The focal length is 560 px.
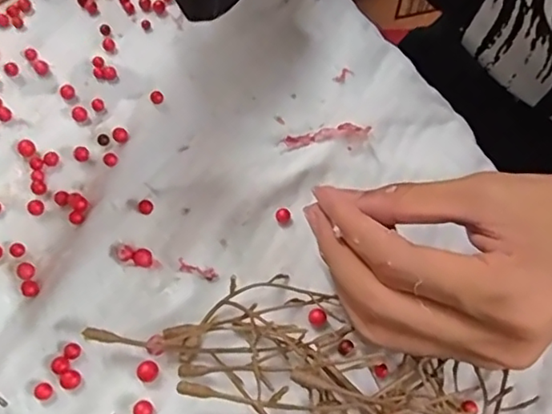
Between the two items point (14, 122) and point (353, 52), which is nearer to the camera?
point (14, 122)

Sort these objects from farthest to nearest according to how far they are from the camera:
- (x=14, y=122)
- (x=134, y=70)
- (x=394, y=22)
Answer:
(x=394, y=22)
(x=134, y=70)
(x=14, y=122)

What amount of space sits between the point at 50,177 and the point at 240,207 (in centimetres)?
9.7

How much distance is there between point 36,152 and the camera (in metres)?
0.290

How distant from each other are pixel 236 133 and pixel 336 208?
103 mm

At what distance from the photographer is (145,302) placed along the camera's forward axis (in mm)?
250

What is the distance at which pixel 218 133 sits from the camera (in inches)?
11.94

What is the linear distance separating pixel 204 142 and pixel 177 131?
0.62 inches

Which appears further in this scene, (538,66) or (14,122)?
(538,66)

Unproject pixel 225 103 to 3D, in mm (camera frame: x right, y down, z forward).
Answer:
(-28, -57, 314)

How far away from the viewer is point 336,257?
219 millimetres

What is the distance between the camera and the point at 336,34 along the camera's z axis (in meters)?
0.346

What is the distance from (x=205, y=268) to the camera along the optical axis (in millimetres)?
257

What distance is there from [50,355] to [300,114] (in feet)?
0.565

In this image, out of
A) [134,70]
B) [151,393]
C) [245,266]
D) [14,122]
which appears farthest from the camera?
[134,70]

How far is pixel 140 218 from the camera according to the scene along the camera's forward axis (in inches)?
10.49

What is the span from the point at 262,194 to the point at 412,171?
8.0 centimetres

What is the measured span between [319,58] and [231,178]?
0.099 meters

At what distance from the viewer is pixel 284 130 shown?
0.998ft

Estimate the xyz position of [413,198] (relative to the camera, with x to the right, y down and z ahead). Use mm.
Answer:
(55, -3, 223)

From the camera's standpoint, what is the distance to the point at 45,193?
10.95 inches

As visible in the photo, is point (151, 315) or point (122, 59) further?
point (122, 59)

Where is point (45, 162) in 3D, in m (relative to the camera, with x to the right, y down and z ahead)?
(-0.115, -0.022, 0.286)
